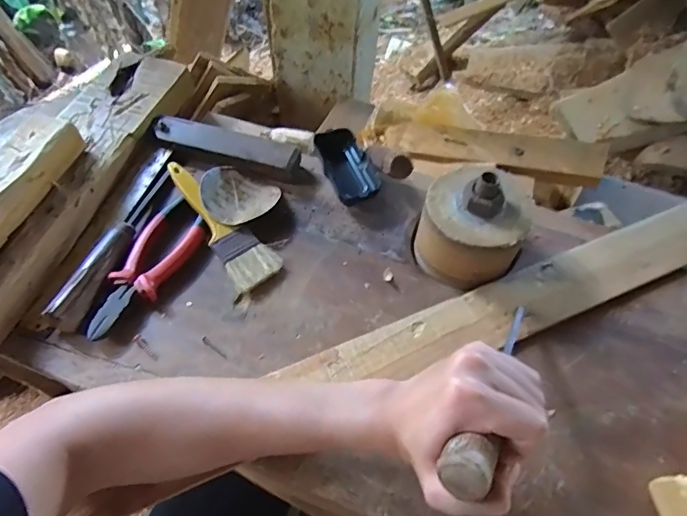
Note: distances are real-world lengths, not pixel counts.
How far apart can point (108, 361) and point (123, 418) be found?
5.13 inches

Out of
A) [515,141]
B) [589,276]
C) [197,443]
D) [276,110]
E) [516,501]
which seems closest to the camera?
[197,443]

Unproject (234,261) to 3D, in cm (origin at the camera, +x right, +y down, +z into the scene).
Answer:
(-11.3, 0.4, 47.2)

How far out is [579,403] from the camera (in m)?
0.42

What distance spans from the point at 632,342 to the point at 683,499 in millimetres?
142

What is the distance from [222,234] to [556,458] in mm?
372

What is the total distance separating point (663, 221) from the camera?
52.6cm

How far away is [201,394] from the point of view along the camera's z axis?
337mm

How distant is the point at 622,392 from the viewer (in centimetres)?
42.5

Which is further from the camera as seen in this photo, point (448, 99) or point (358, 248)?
point (448, 99)

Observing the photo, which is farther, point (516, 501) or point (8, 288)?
point (8, 288)

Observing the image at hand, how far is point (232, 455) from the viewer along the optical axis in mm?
334

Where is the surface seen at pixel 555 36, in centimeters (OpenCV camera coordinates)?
(107.8, -113.1, 242.4)

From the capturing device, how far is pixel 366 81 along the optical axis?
0.84m

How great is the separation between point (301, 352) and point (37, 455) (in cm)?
22.0

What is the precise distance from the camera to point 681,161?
4.686 ft

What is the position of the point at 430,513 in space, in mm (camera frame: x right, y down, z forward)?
(68, 201, 368)

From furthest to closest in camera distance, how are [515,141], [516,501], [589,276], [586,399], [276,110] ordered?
[276,110] → [515,141] → [589,276] → [586,399] → [516,501]

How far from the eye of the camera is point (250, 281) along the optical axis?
46.3cm

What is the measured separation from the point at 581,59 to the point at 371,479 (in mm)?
1952

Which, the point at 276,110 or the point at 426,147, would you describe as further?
the point at 276,110

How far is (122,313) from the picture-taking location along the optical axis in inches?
17.31

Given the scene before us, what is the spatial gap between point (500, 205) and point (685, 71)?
137.6cm
